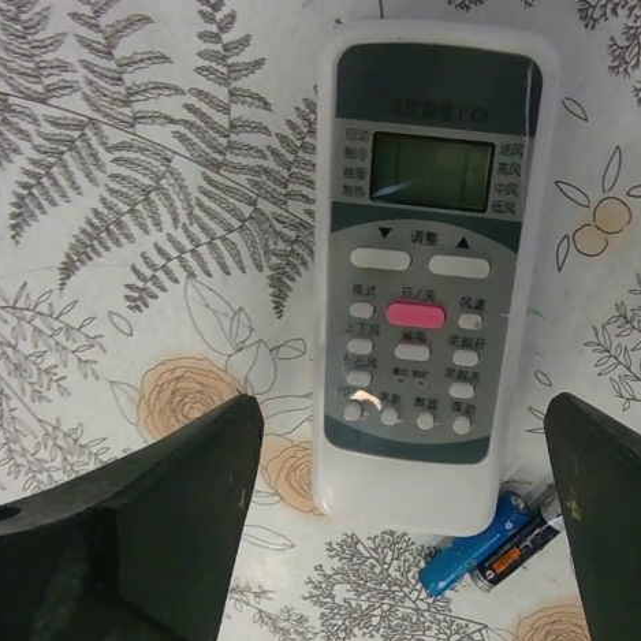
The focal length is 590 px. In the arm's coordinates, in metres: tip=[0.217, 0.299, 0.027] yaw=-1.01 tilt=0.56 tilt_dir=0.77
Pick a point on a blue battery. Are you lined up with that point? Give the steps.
Blue battery: at (450, 566)
Where the gripper would land: (406, 397)
Gap right in the image ≈ 0.012 m
Gap up in the image ≈ -0.061 m
Image right, in the arm's axes = (cos(yaw), sin(yaw)) = (cos(-1.01), sin(-1.01)) = (0.532, -0.847)
Image up, in the arm's axes = (-sin(yaw), cos(yaw)) = (0.847, 0.532)
Move = gap right × image right + gap up × image up = 0.012 × (0.532, -0.847) + (-0.061) × (0.847, 0.532) = (-0.045, -0.043) m
New position = tip + move = (0.217, 0.299) + (-0.045, -0.043) = (0.172, 0.256) m
Distance to move = √((-0.045)² + (-0.043)²) = 0.062 m
Lined up (within 0.02 m)? 0.062 ≥ 0.02, so no
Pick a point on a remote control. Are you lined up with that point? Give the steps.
Remote control: at (438, 89)
Where the gripper would land: (406, 397)
Gap right in the image ≈ 0.008 m
Gap up in the image ≈ 0.075 m
Image right, in the arm's axes = (cos(yaw), sin(yaw)) = (cos(-1.01), sin(-1.01)) = (0.532, -0.847)
Image up, in the arm's axes = (-sin(yaw), cos(yaw)) = (0.847, 0.532)
Move = gap right × image right + gap up × image up = 0.008 × (0.532, -0.847) + 0.075 × (0.847, 0.532) = (0.068, 0.033) m
New position = tip + move = (0.217, 0.299) + (0.068, 0.033) = (0.285, 0.332) m
Distance to move = √(0.068² + 0.033²) = 0.076 m
Lined up (within 0.02 m)? 0.076 ≥ 0.02, so no
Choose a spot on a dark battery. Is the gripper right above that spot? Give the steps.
Dark battery: at (543, 529)
Where the gripper would land: (406, 397)
Gap right in the image ≈ 0.040 m
Gap up in the image ≈ -0.045 m
Image right, in the arm's axes = (cos(yaw), sin(yaw)) = (cos(-1.01), sin(-1.01)) = (0.532, -0.847)
Image up, in the arm's axes = (-sin(yaw), cos(yaw)) = (0.847, 0.532)
Move = gap right × image right + gap up × image up = 0.040 × (0.532, -0.847) + (-0.045) × (0.847, 0.532) = (-0.017, -0.058) m
New position = tip + move = (0.217, 0.299) + (-0.017, -0.058) = (0.200, 0.241) m
Distance to move = √((-0.017)² + (-0.058)²) = 0.060 m
Lined up (within 0.02 m)? 0.060 ≥ 0.02, so no
